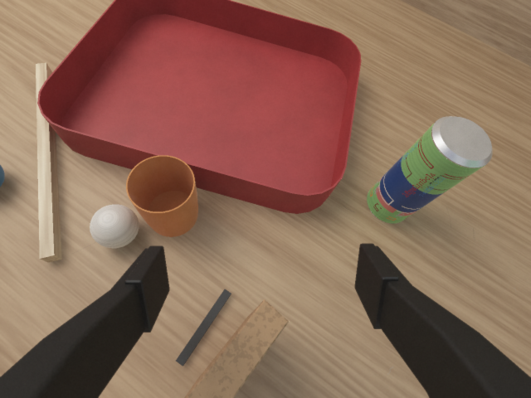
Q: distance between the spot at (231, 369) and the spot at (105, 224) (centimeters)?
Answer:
18.3 centimetres
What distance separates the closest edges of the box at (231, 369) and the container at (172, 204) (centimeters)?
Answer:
10.5 centimetres
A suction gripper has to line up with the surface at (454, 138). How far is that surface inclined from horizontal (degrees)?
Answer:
0 degrees
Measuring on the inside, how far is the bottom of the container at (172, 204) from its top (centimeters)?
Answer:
6.5 centimetres
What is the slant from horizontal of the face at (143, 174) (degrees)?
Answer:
90 degrees
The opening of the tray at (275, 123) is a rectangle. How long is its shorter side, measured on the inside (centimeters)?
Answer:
27.7 centimetres
